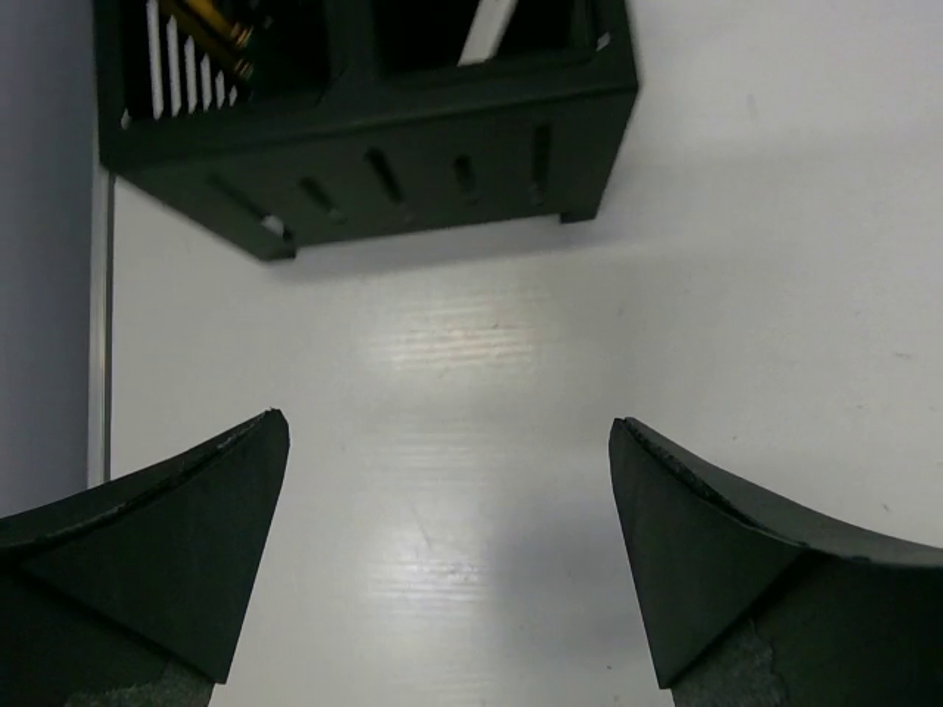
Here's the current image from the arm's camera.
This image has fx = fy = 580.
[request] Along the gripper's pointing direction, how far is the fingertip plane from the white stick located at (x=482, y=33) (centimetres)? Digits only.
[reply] 17.4
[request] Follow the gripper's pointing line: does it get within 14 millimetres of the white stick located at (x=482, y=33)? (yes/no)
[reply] No
